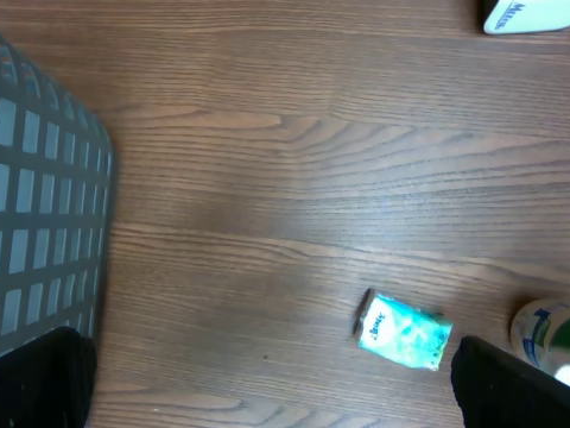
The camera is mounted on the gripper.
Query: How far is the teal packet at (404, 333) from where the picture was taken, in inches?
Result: 13.5
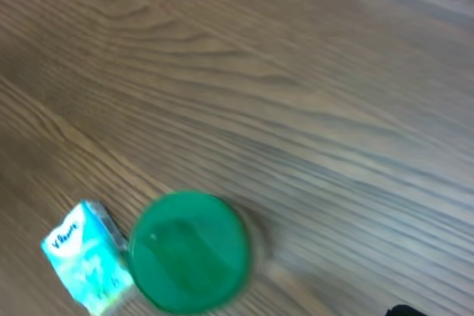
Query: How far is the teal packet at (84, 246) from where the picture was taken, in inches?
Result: 11.4
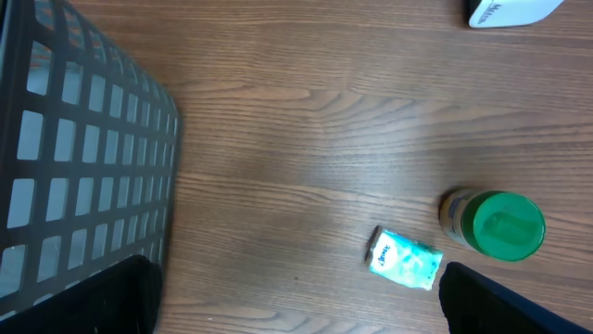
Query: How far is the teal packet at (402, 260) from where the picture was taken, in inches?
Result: 13.5
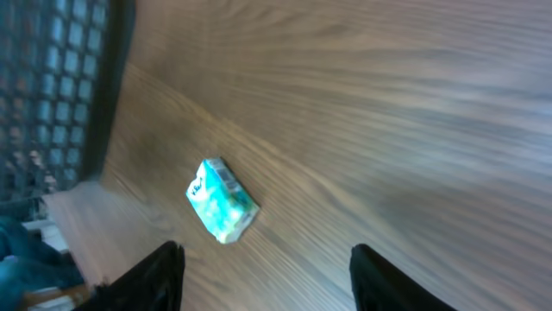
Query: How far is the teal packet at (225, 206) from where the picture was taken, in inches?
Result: 10.3
